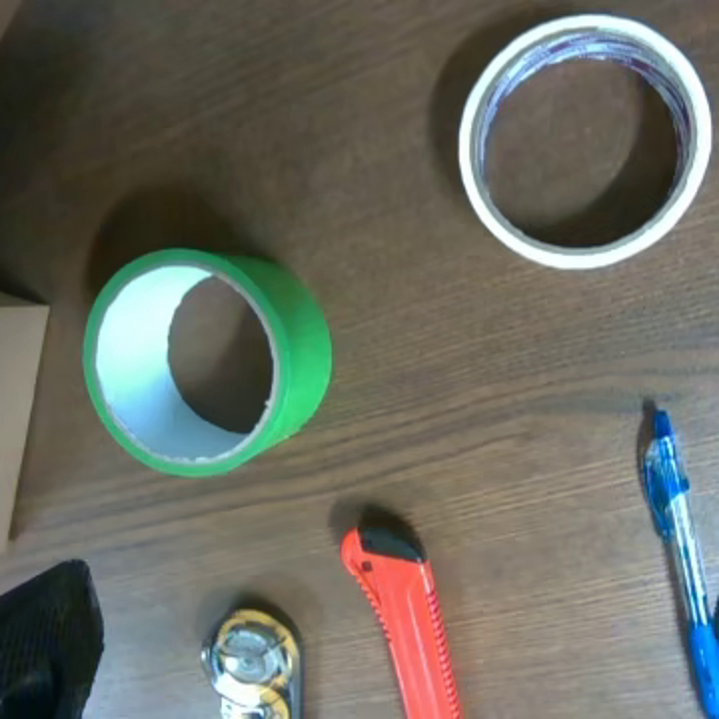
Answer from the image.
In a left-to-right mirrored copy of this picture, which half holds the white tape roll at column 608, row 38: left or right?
left
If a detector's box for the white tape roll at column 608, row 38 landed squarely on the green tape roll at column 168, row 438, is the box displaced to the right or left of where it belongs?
left
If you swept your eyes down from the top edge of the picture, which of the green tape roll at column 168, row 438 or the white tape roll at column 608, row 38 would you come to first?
the white tape roll
